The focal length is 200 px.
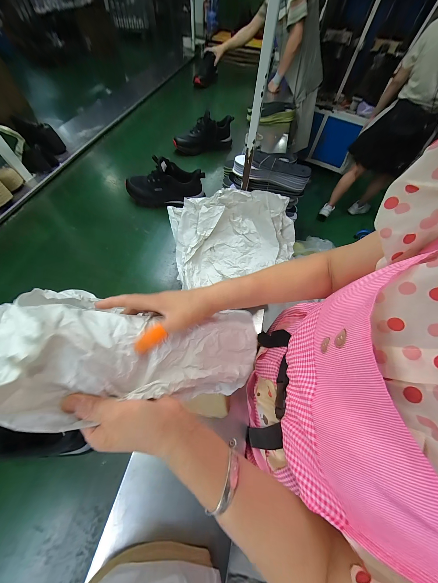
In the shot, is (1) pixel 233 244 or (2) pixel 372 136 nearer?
(1) pixel 233 244

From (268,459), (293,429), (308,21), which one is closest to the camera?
(293,429)

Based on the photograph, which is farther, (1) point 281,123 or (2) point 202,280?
(1) point 281,123

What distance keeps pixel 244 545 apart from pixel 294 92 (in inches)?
85.53

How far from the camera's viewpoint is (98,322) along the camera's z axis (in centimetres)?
24.4

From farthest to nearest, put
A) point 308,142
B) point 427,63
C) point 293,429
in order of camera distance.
1. point 308,142
2. point 427,63
3. point 293,429

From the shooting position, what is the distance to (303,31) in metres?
1.165

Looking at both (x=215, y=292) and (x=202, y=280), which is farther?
(x=202, y=280)

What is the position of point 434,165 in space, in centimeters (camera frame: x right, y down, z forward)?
(17.7, -10.4, 16.4)

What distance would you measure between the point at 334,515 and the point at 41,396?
0.903ft

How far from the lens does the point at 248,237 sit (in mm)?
639

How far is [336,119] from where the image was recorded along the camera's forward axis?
1644mm

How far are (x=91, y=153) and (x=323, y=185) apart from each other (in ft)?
6.328

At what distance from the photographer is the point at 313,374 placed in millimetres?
214

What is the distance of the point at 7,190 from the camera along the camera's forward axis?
2.517 feet

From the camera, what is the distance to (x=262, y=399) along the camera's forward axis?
357mm

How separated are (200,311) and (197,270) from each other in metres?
0.345

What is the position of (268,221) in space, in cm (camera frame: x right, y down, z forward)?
(14.9, -21.3, 61.1)

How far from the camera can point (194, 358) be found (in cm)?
28.5

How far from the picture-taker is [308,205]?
2102 millimetres

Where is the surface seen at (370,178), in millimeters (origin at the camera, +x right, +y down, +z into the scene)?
(1131, -846, 1502)

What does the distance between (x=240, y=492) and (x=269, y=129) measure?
1.592 metres

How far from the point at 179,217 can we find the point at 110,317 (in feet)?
1.656
